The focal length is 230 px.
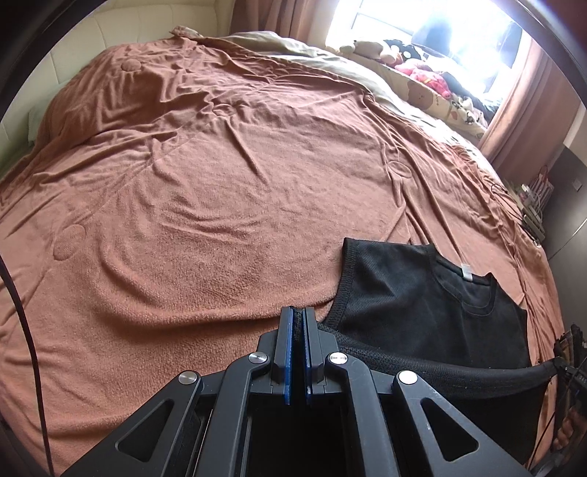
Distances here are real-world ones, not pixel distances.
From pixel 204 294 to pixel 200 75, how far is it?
0.59 metres

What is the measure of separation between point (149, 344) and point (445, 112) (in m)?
1.69

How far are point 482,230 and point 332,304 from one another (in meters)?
0.45

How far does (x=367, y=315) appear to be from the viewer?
19.1 cm

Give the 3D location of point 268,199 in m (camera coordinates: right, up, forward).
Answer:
(-0.031, 0.066, 0.262)

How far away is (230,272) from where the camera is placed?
0.19 meters

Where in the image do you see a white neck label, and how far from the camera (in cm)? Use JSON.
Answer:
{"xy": [466, 272], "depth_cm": 27.2}

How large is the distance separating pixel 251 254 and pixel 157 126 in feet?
1.12

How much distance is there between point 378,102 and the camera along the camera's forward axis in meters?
0.63

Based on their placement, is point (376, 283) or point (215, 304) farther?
point (376, 283)

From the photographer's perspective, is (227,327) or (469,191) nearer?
(227,327)

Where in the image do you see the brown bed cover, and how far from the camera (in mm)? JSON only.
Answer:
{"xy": [205, 190], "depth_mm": 248}

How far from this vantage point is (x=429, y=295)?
226 mm

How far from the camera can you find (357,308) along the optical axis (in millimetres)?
193

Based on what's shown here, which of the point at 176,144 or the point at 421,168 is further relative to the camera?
the point at 421,168

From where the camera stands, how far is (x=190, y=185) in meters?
0.25

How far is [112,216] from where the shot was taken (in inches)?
7.53

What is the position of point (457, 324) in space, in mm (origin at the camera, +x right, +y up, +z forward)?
(195, -83, 208)

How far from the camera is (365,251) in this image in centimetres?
23.5
